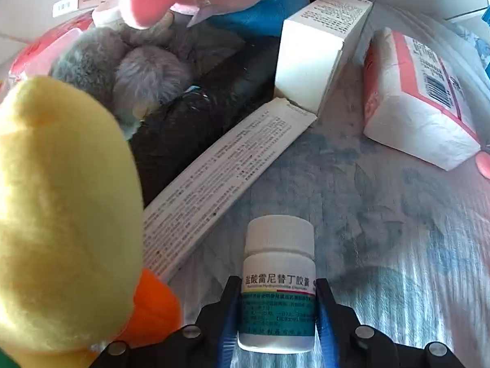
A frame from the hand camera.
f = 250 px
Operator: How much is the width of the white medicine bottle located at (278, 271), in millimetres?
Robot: 33 millimetres.
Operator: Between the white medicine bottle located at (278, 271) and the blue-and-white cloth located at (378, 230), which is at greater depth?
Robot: The blue-and-white cloth.
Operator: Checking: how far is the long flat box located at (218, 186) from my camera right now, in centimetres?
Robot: 12.7 centimetres.
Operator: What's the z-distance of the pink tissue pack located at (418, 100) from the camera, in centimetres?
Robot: 12.8 centimetres.
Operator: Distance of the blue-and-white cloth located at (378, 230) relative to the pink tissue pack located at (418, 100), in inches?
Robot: 3.6 inches.
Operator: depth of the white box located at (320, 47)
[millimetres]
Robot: 115 millimetres.
